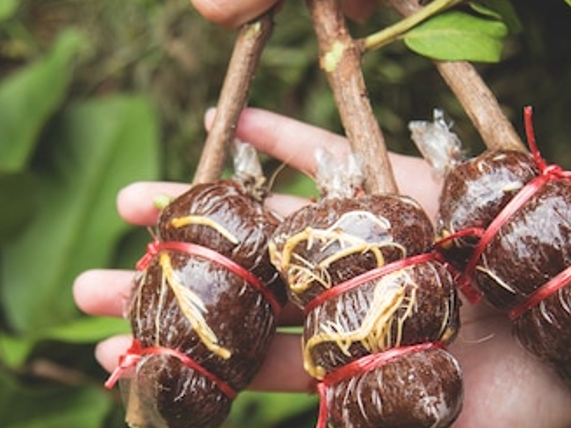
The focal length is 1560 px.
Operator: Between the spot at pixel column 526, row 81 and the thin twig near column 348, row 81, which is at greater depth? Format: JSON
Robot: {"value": "spot at pixel column 526, row 81"}
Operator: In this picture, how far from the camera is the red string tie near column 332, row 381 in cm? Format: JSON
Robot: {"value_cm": 46.4}
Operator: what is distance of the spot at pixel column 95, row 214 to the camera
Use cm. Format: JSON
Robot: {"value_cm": 69.0}
